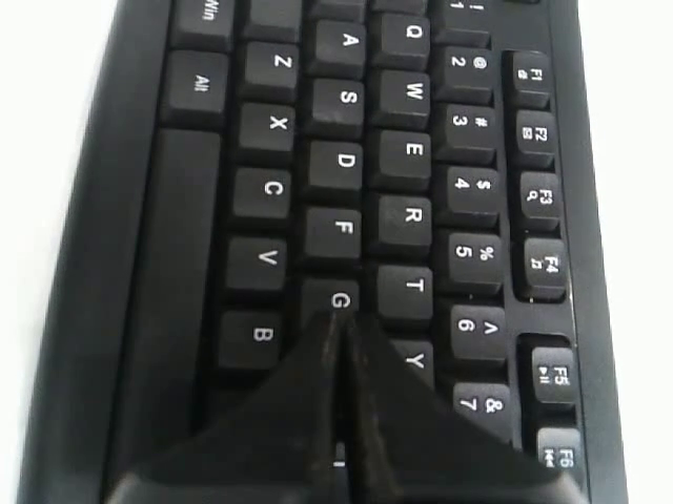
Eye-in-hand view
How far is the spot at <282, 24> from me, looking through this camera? The spot at <282, 24> is at a depth of 0.150 m.
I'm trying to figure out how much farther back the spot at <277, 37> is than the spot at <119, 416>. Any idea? The spot at <277, 37> sits deeper in the scene than the spot at <119, 416>, by 0.029 m.
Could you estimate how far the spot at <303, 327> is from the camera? The depth at the spot at <303, 327> is 0.127 m.
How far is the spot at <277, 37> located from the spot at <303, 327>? The direct distance between the spot at <277, 37> and the spot at <303, 327> works out to 0.083 m.
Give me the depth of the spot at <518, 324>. As far as I can tell, the spot at <518, 324> is 0.136 m from the camera.
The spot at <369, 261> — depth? Along the camera's viewing axis, the spot at <369, 261> is 0.136 m out.
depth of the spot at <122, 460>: The spot at <122, 460> sits 0.118 m from the camera.
